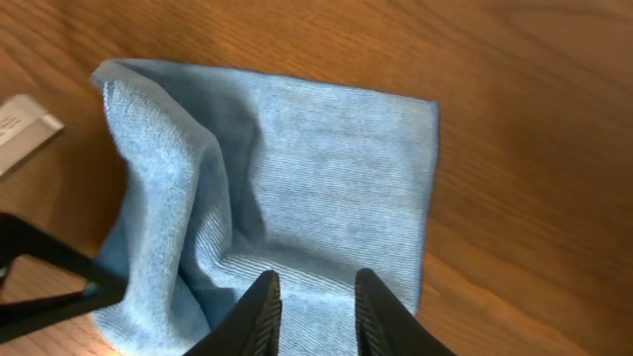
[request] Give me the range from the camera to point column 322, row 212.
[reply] 25.0 centimeters
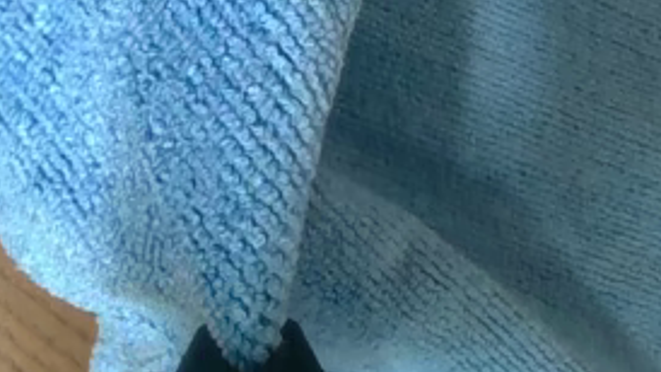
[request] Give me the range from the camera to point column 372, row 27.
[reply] 17.7 centimeters
